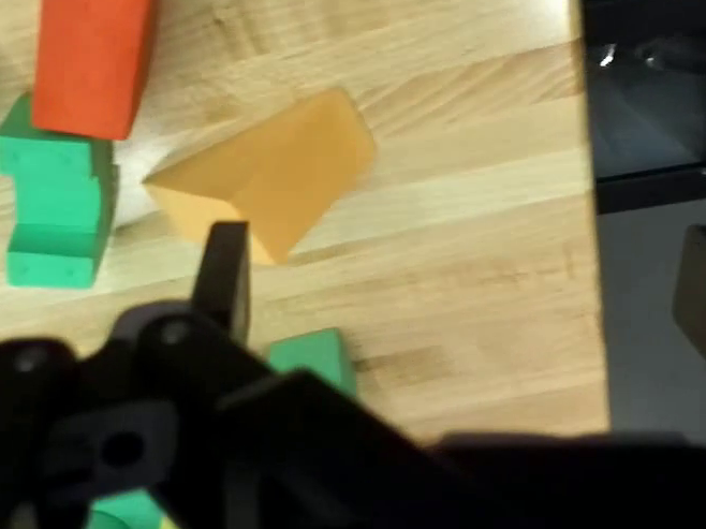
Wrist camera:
* **the orange triangular block near 266,177 grip opening (metres):** 0.054
* **estimated depth of the orange triangular block near 266,177 (metres):** 0.313
* **the orange triangular block near 266,177 len (metres):** 0.096
